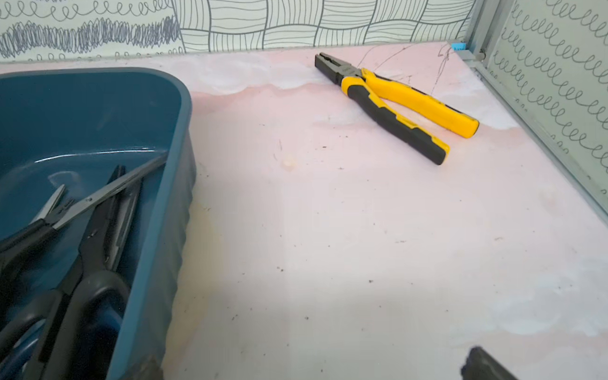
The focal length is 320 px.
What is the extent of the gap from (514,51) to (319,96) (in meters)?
0.27

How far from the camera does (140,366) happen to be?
3.46 inches

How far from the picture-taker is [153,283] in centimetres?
13.1

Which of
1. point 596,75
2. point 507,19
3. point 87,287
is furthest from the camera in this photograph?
point 507,19

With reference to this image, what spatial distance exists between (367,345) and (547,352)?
9.6 cm

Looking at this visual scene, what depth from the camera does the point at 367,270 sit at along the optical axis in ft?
0.64

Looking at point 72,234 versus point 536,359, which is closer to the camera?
point 536,359

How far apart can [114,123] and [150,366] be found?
7.73 inches

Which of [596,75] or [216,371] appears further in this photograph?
[596,75]

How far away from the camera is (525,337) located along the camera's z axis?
0.561 feet

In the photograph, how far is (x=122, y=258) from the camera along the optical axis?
0.20 m

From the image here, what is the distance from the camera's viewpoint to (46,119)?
0.750 ft

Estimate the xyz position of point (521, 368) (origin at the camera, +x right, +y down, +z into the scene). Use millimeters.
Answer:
(112, 86, 161)

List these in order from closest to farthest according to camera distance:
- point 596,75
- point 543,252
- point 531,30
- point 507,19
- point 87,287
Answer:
point 87,287 → point 543,252 → point 596,75 → point 531,30 → point 507,19

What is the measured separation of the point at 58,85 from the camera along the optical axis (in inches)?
8.49

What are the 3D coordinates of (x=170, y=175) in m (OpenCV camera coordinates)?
(-0.065, -0.007, 0.157)

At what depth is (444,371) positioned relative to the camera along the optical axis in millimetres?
161

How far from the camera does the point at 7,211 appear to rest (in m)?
0.22

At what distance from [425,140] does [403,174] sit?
1.27 inches

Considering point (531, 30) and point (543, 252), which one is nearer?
point (543, 252)

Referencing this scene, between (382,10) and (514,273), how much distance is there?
1.095 ft

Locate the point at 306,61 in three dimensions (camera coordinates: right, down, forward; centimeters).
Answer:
(0.3, -13.7, 36.1)

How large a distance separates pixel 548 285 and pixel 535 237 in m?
0.03
